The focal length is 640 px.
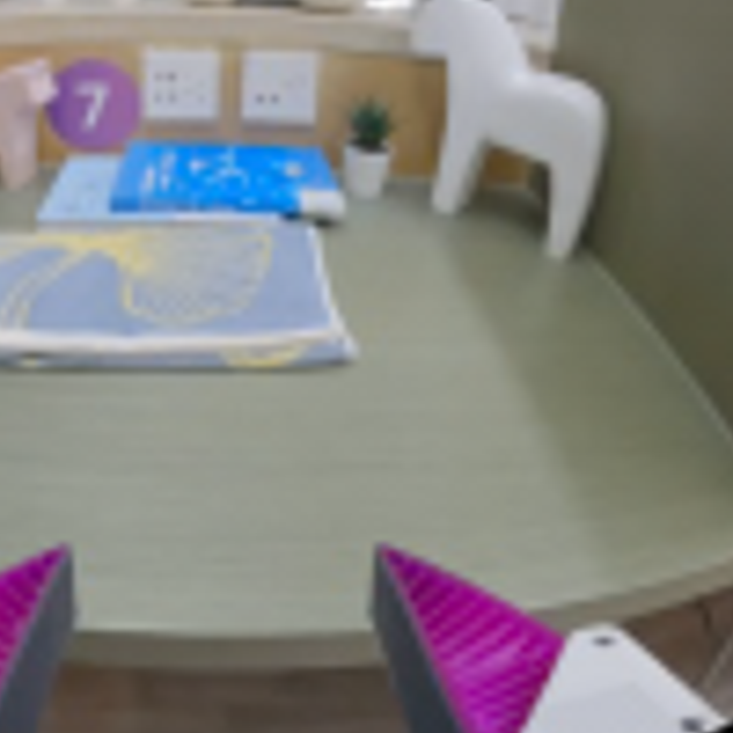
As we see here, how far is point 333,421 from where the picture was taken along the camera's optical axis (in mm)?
433

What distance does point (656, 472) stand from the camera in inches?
17.34

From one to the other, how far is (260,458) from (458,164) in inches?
17.70

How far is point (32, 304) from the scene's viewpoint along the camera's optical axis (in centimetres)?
45.0

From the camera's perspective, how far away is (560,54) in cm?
71.5

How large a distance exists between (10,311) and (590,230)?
2.005 ft

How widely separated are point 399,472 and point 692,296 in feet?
1.118

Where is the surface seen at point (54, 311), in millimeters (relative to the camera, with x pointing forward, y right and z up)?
(448, -236, 40)

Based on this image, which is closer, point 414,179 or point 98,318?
point 98,318

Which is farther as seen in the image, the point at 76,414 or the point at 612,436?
the point at 612,436

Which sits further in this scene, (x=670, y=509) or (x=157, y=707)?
(x=157, y=707)

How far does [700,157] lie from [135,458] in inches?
21.01

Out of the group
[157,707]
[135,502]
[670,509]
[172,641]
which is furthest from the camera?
[157,707]

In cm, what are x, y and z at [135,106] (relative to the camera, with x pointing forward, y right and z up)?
(68.0, -26.4, 30.9)

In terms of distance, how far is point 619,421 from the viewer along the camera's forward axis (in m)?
0.480

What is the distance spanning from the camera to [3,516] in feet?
1.037

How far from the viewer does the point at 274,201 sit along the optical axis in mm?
631

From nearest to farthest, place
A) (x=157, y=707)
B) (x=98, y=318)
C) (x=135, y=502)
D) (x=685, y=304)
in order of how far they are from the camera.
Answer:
(x=135, y=502)
(x=98, y=318)
(x=685, y=304)
(x=157, y=707)

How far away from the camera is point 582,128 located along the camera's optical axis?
0.599m

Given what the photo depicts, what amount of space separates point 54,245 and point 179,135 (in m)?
0.262

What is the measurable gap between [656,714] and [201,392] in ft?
1.277

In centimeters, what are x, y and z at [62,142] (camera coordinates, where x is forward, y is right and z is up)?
(68.4, -36.2, 27.3)

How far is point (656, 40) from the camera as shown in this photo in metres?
0.537
